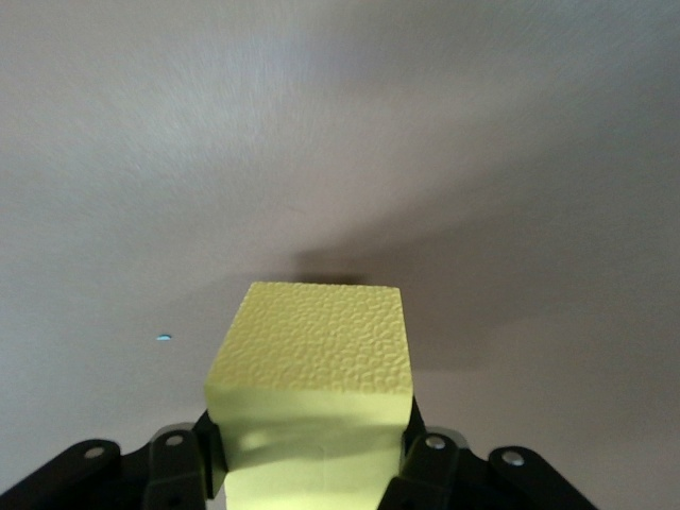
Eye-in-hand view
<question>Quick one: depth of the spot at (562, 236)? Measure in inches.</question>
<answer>7.1 inches</answer>
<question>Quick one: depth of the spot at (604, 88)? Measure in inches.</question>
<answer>6.1 inches</answer>
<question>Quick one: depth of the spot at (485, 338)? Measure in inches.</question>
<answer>8.0 inches</answer>
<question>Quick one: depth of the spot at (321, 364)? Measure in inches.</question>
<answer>4.8 inches</answer>
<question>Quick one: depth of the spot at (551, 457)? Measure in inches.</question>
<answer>9.2 inches</answer>
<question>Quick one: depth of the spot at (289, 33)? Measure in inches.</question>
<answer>6.1 inches</answer>
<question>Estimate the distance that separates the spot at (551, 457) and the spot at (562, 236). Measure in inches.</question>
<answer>5.4 inches</answer>
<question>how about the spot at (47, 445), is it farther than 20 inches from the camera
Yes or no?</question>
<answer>no</answer>
